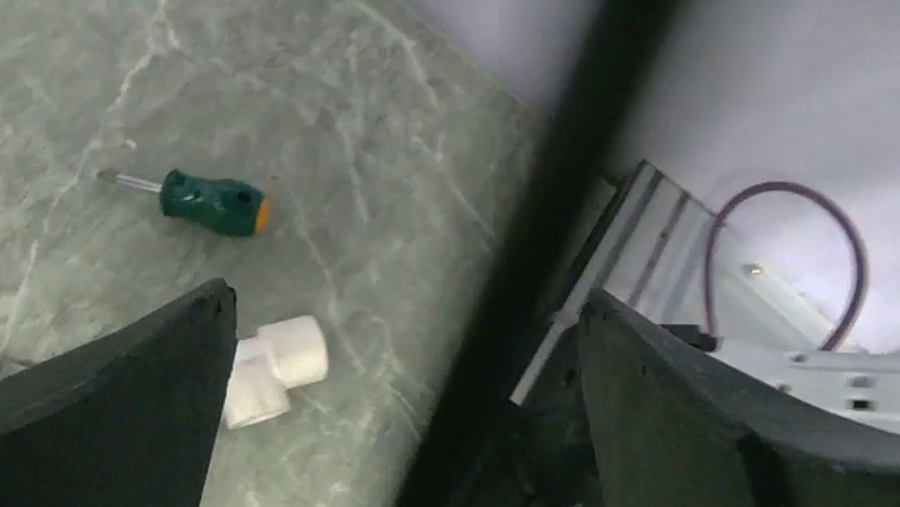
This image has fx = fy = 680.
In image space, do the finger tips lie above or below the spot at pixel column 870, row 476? In the camera image, the finger tips are above the spot at pixel column 870, row 476.
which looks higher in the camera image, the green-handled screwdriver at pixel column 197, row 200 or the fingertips The green-handled screwdriver at pixel column 197, row 200 is higher in the camera image.
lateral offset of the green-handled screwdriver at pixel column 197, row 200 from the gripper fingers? For the green-handled screwdriver at pixel column 197, row 200: 5.4 inches left.
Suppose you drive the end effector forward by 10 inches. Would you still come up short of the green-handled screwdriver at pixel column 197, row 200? Nope
